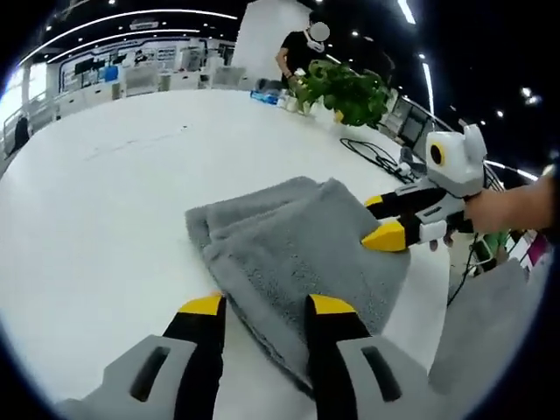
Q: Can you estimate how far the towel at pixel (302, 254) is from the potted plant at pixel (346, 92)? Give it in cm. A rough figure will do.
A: 61 cm
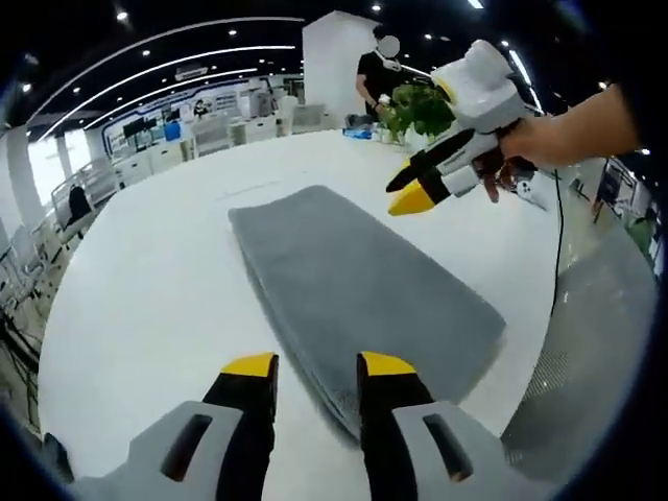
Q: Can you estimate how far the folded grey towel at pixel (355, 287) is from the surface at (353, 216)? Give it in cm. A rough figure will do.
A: 15 cm
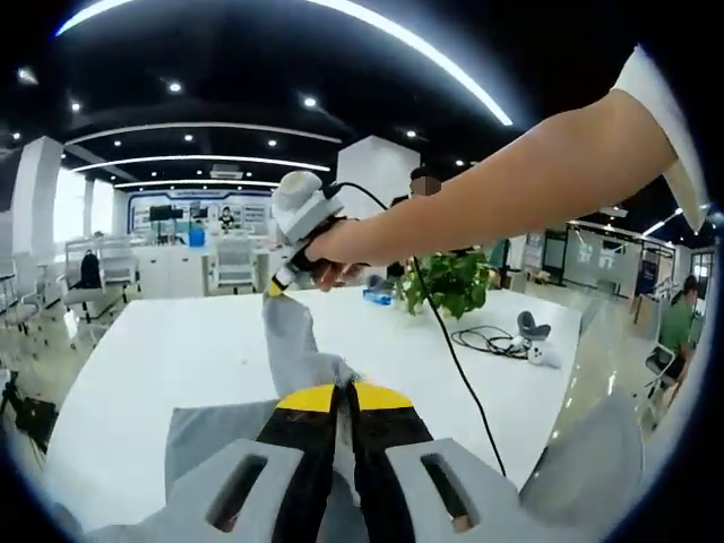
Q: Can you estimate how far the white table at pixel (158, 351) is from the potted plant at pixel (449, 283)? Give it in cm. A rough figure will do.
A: 97 cm
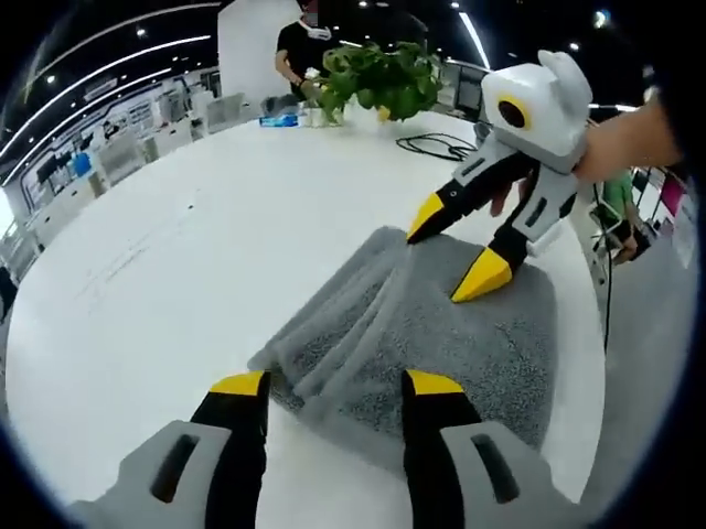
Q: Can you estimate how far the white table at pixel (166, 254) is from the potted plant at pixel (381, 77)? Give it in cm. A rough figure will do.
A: 58 cm
